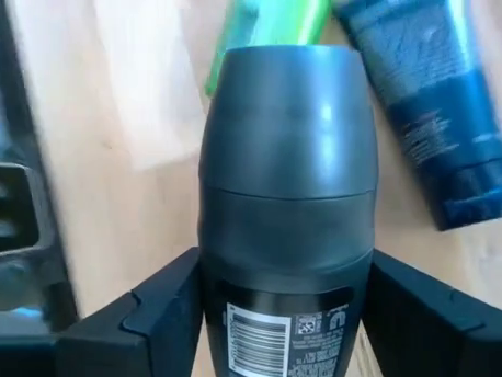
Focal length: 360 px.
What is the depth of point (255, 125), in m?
0.07
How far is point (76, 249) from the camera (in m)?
0.18
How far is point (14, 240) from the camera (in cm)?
16.1
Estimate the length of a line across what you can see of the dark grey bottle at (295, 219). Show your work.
Actual span ≈ 3.9 cm
Opposite edges: (202, 219), (374, 219)
Span in the image = 374 - 202 = 172 px
